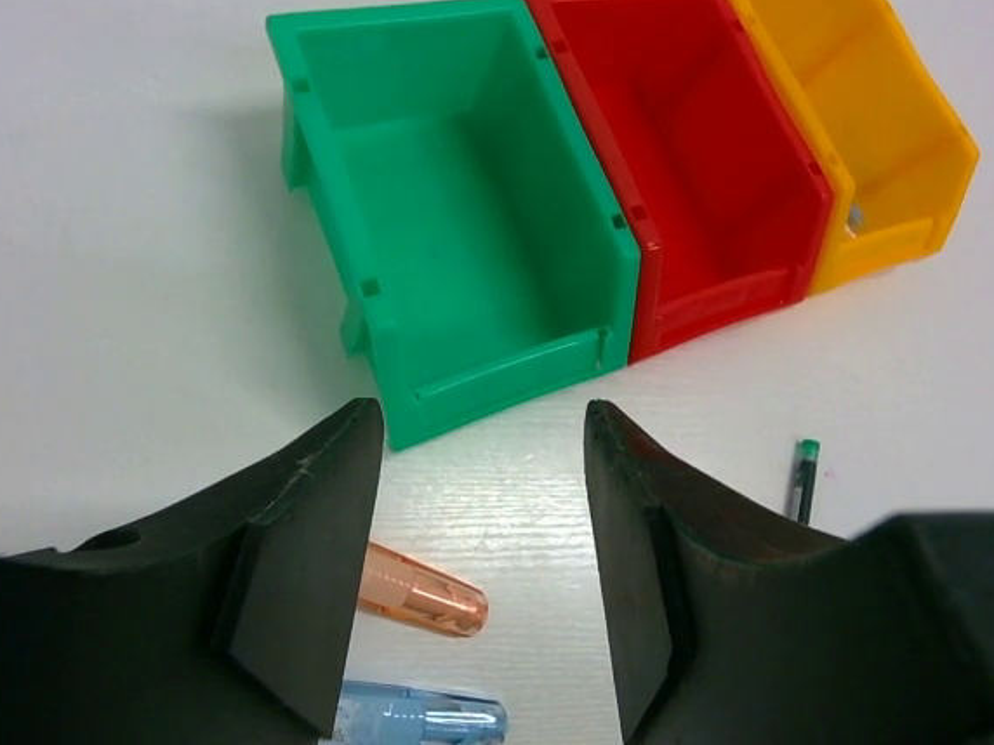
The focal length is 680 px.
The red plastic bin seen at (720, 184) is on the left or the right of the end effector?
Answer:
right
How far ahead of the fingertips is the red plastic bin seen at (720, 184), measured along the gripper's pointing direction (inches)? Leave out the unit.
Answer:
9.0
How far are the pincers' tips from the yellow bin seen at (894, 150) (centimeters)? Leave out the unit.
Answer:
38.0
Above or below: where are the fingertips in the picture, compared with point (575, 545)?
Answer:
above
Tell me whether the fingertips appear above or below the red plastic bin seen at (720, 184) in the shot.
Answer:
below
